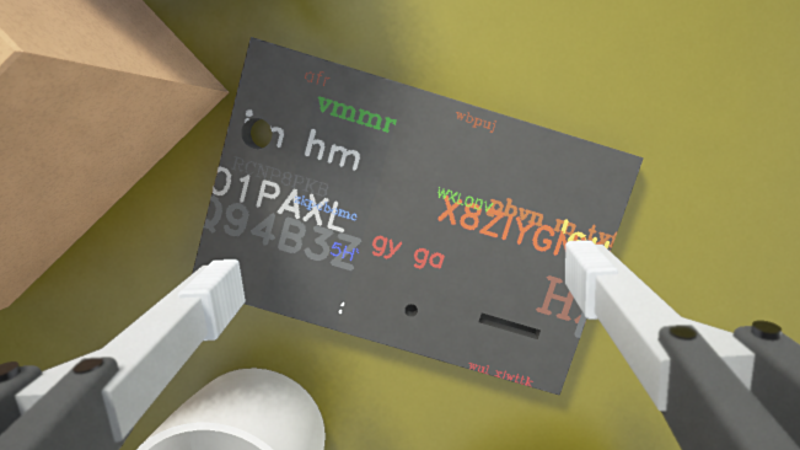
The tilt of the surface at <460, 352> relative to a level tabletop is 0°.
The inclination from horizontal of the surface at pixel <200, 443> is 0°.
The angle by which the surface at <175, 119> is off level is 90°.
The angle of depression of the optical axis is 79°.
